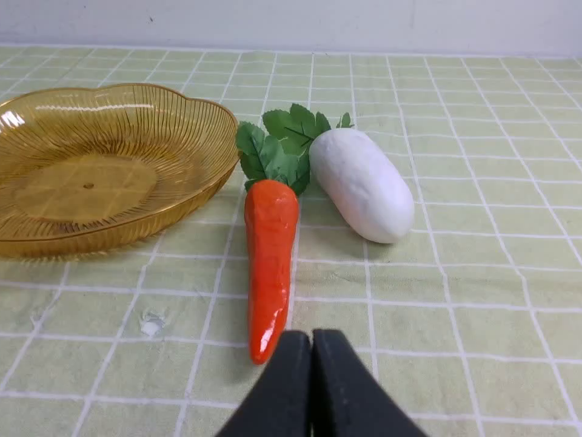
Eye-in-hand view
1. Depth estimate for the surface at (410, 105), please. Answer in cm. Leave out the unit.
58.5
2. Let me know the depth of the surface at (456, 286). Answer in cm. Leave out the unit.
34.5
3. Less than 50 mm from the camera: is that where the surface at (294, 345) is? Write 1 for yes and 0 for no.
0
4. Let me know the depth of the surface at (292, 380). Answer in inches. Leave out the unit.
3.6
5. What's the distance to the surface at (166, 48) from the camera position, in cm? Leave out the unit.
74.6
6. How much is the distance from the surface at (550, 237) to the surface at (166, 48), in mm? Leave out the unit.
556
